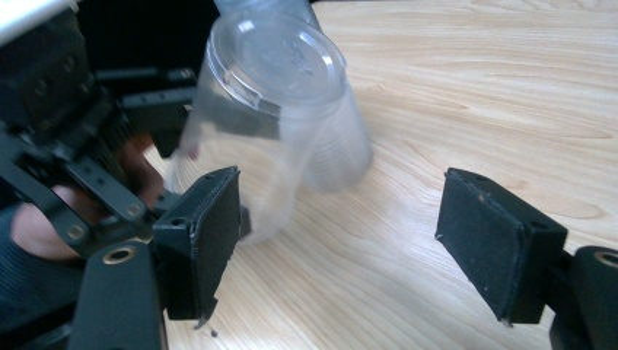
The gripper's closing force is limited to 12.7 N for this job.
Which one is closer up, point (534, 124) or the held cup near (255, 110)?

the held cup near (255, 110)

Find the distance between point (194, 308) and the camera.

0.075 meters

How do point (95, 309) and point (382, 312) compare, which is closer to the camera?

point (95, 309)

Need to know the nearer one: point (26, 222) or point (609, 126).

point (26, 222)

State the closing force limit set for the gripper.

12.7 N

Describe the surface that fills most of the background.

It is a light-coloured surface with a wood-grain pattern.

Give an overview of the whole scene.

Clear plastic cups are above a pale wood-grain surface, with one upside down beside what looks like a stack of them. A black mechanical gripper is on the left near the cups, with part of a hand behind it. Two black gripper fingers stand open in the foreground.

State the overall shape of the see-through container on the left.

A tapered cylinder

